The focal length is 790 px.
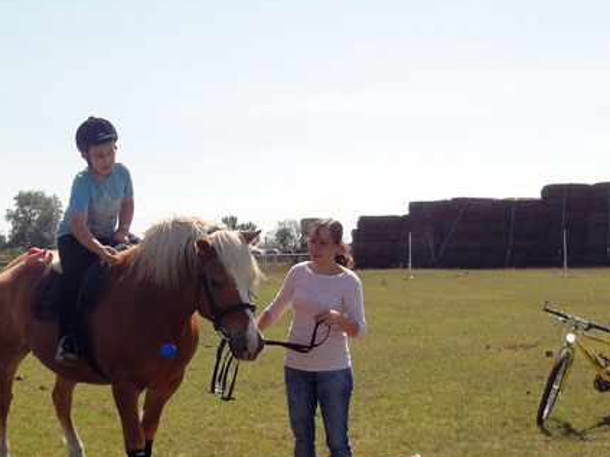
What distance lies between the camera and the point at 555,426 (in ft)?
28.4

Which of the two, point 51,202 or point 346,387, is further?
point 51,202

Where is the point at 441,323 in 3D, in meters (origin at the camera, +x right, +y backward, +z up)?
(2.89, -17.69, -2.10)

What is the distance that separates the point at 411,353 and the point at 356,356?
954 millimetres

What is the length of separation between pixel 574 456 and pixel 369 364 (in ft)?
16.7

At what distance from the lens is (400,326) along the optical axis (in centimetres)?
1719

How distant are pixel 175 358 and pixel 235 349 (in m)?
0.73

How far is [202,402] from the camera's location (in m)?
9.76

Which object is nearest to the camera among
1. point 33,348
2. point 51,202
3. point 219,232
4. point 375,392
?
point 219,232

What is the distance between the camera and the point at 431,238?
43.5 meters

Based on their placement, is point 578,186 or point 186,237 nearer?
point 186,237

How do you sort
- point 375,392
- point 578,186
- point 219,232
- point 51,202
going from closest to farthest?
point 219,232, point 375,392, point 578,186, point 51,202

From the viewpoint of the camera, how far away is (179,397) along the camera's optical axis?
10101 mm

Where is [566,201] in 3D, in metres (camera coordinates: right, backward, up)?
(13.00, -42.63, 1.31)

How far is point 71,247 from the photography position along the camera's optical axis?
18.9 feet

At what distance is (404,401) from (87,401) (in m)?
4.00

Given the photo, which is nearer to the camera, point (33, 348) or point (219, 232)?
point (219, 232)

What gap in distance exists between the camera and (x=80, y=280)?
5.79 m

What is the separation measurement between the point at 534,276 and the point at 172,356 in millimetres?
31389

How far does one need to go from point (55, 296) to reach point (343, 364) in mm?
2372

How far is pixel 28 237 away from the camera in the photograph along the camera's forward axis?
58.2m

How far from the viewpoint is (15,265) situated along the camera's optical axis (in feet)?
20.5

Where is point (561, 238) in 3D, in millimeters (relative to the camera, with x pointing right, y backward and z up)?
(12807, -42599, -604)
